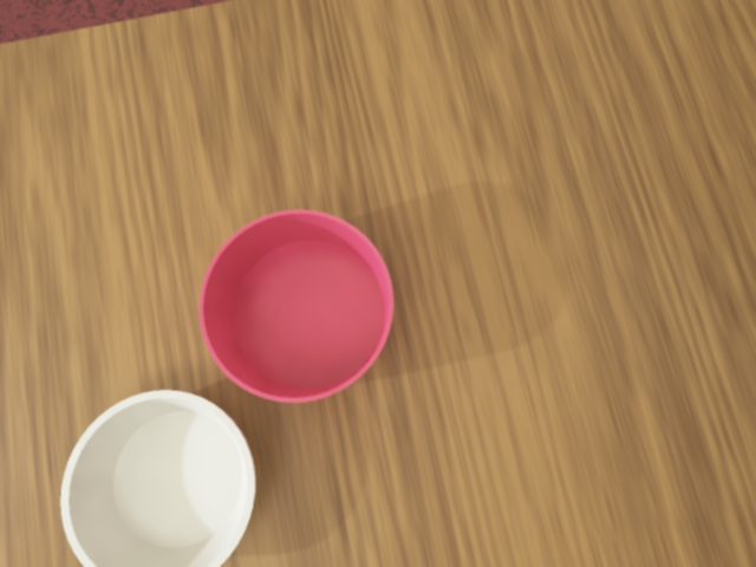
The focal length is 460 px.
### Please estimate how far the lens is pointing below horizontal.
80 deg

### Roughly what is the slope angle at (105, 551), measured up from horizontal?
71 deg

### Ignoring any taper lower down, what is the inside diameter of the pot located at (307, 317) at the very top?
10.4 cm

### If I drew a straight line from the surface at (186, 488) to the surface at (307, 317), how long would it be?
12.9 cm

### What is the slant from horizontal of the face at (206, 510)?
0 deg

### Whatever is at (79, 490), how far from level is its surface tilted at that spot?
74 deg

